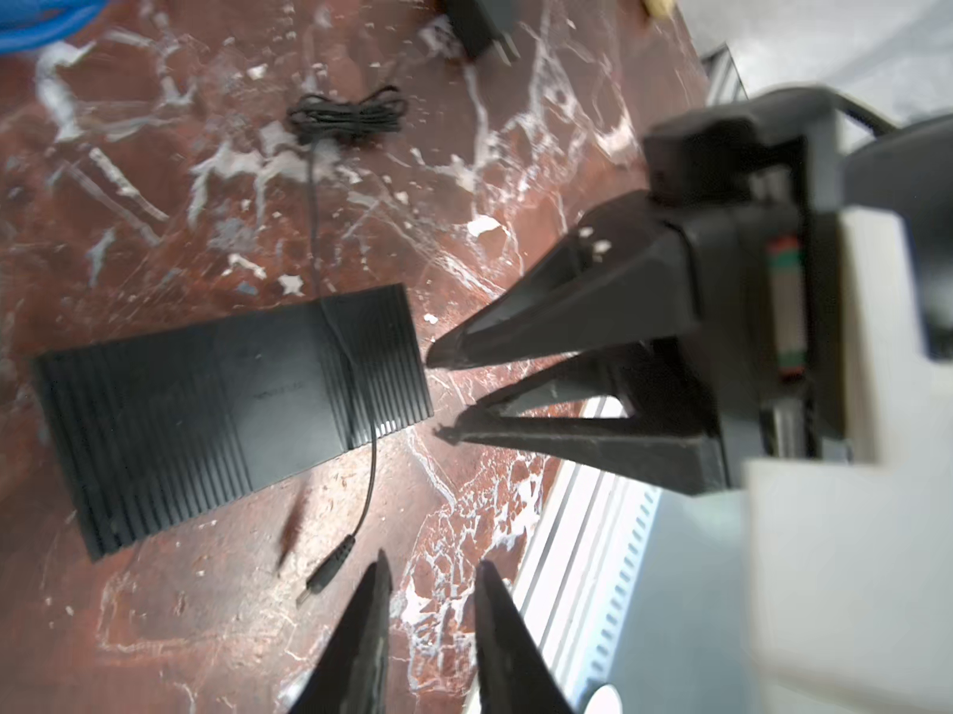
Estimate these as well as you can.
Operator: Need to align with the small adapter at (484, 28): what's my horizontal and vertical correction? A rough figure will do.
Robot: It needs 4cm right and 15cm up.
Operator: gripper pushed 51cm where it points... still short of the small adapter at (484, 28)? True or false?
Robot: False
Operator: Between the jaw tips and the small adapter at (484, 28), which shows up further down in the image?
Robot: The jaw tips are further down in the image.
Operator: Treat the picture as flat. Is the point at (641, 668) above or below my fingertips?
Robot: In the picture, the point at (641, 668) is below the fingertips.
